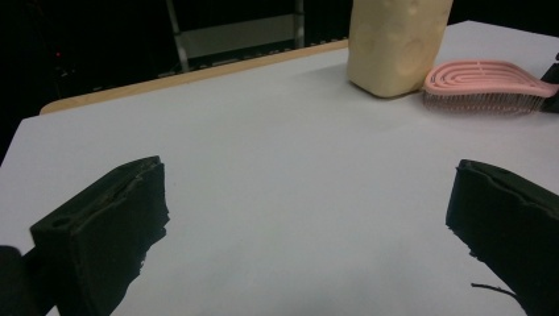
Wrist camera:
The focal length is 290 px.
**ok so the spot at x=330, y=36 and the cup near x=398, y=42, which one is further away from the camera in this shot
(1) the spot at x=330, y=36
(2) the cup near x=398, y=42**
(1) the spot at x=330, y=36

**Now find how far the brush near x=484, y=82 is from the cup near x=398, y=42.
(1) 3.8 cm
(2) 9.7 cm
(3) 6.0 cm**
(2) 9.7 cm

**Work out how far the spot at x=466, y=179 is from the camera's viewpoint.
(1) 5.5 cm
(2) 8.2 cm**
(2) 8.2 cm

**Along the viewing direction, how far away is the brush near x=484, y=82?
(1) 17.0 cm
(2) 29.1 cm
(3) 85.2 cm
(4) 49.8 cm**
(2) 29.1 cm

**Range to the spot at x=40, y=120?
(1) 33.6 cm
(2) 16.8 cm**
(1) 33.6 cm

